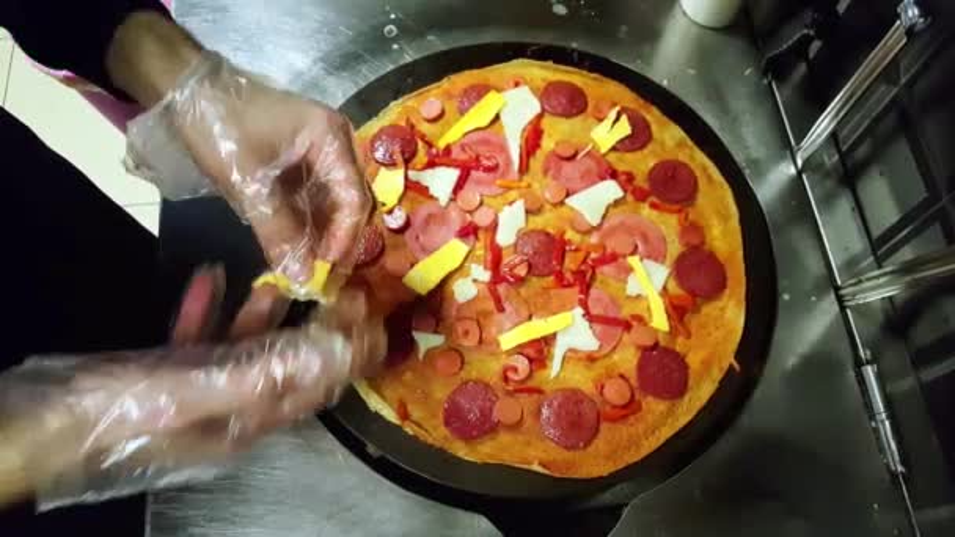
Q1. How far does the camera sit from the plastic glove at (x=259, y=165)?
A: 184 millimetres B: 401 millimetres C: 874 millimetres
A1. C: 874 millimetres

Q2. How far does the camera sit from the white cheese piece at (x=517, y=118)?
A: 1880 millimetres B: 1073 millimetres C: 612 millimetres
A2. B: 1073 millimetres

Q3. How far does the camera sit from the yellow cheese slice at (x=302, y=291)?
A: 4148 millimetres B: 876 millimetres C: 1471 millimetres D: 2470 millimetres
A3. B: 876 millimetres

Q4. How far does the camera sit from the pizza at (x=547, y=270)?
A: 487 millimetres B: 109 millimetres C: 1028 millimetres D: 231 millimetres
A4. C: 1028 millimetres

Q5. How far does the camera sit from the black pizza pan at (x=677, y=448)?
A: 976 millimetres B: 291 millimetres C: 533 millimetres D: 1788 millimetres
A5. A: 976 millimetres

